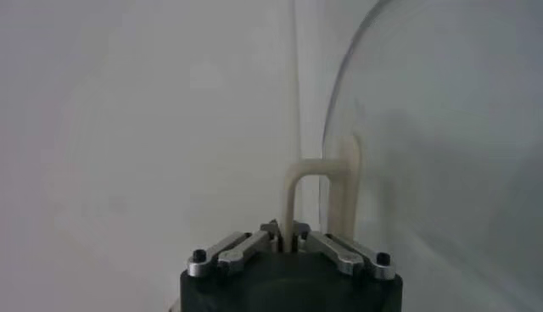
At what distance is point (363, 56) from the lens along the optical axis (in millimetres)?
224

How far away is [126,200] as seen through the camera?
540mm

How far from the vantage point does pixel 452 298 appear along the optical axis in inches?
6.06

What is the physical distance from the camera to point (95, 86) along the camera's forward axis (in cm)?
47.7

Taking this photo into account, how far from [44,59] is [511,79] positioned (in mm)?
601

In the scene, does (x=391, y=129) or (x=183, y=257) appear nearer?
(x=391, y=129)

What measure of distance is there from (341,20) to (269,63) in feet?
0.775

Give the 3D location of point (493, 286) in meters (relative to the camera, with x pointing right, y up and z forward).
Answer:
(0.102, -0.060, 0.128)

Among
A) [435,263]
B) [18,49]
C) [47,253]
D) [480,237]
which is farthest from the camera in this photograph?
[47,253]

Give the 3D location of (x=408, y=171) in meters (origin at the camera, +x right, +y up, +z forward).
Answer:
(0.090, -0.010, 0.184)

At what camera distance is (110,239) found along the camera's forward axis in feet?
1.842

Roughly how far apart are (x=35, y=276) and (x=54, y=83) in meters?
0.404

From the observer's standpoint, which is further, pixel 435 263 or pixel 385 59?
pixel 385 59

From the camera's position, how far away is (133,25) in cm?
45.4

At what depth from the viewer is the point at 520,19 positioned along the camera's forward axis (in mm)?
104

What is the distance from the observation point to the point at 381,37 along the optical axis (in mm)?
194

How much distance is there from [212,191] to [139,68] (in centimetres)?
25.5
